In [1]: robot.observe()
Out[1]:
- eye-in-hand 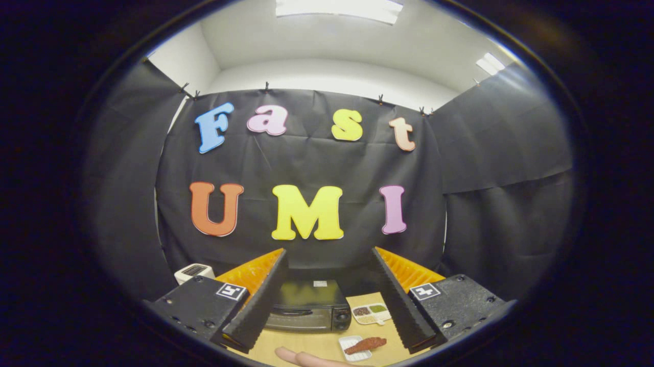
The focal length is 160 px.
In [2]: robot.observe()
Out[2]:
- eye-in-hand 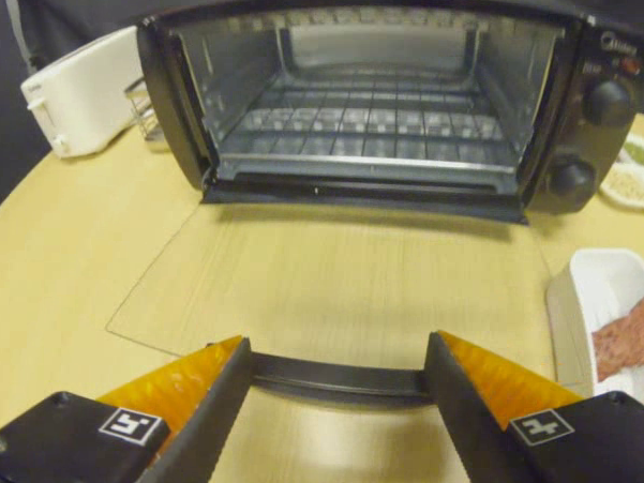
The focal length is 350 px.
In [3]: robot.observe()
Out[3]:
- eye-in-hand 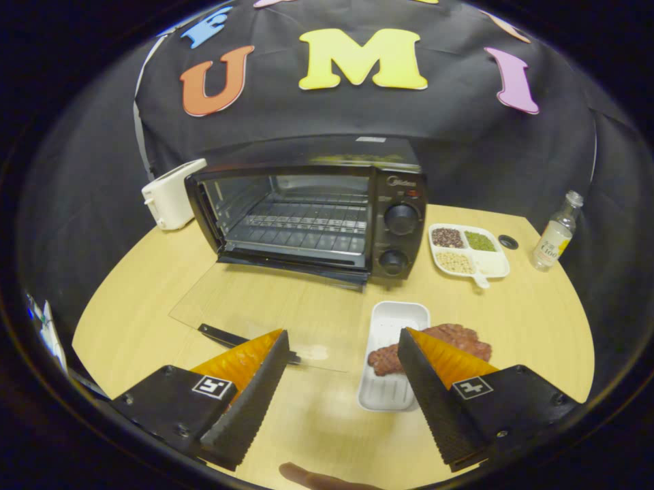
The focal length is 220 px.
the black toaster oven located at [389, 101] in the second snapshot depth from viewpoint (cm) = 33.9
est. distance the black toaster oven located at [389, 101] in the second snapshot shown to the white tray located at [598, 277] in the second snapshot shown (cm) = 28.8
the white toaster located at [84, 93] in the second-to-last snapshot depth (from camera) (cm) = 34.4
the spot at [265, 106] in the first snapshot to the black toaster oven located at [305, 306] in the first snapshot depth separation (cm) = 45.3
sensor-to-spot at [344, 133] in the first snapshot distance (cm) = 89.0
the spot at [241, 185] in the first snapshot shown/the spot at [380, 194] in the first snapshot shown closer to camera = spot at [241, 185] in the first snapshot shown
